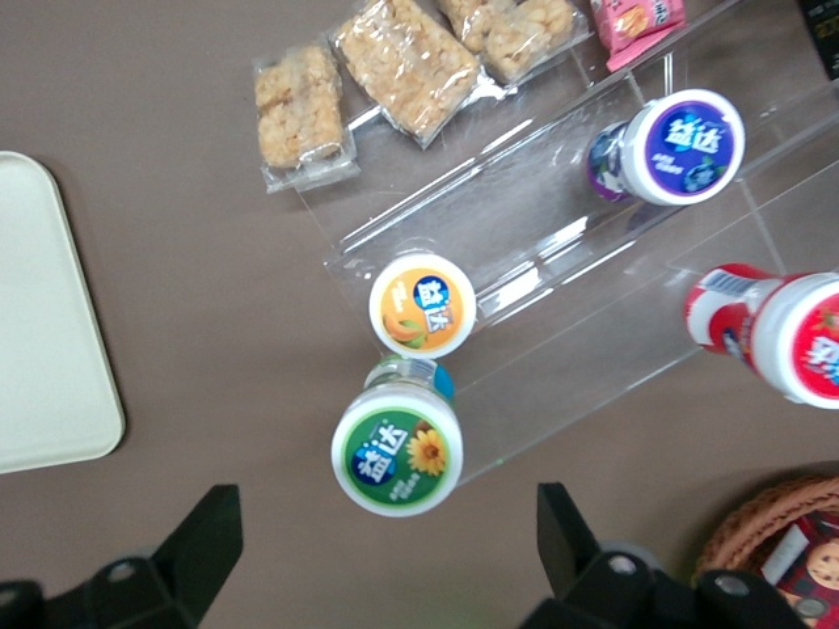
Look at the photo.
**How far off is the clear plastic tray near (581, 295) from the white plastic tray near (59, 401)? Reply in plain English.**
roughly 0.47 meters

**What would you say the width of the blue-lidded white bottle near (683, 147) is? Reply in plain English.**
Best guess: 0.05 meters.

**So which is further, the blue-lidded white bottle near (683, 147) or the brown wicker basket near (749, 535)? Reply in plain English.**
The farther one is the brown wicker basket.

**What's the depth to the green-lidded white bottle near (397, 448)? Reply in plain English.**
Around 0.21 meters.

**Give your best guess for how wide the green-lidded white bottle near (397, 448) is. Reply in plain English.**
Best guess: 0.05 meters.

